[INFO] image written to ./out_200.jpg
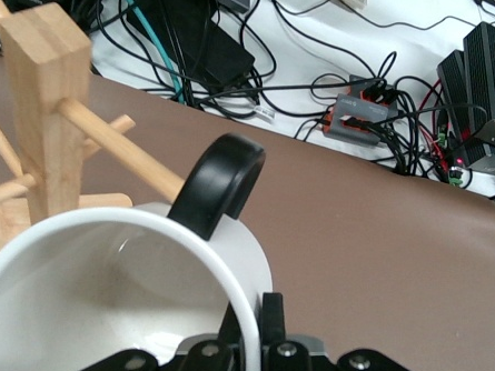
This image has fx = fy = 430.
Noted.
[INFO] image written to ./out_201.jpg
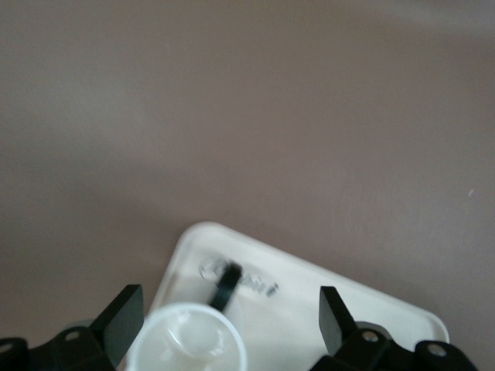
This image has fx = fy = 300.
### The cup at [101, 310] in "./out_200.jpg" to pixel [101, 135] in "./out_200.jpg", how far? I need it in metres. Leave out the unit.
0.08

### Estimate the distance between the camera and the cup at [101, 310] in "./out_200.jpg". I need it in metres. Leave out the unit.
0.20

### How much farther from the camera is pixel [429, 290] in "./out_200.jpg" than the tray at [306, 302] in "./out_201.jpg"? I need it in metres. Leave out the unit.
0.29

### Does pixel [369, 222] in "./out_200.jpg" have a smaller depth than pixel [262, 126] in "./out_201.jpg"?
no

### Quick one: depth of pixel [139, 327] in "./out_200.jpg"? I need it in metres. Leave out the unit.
0.21

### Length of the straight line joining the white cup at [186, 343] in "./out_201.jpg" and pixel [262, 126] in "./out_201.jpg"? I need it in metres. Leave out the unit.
0.25

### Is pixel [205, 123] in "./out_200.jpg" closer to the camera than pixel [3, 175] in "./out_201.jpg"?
no

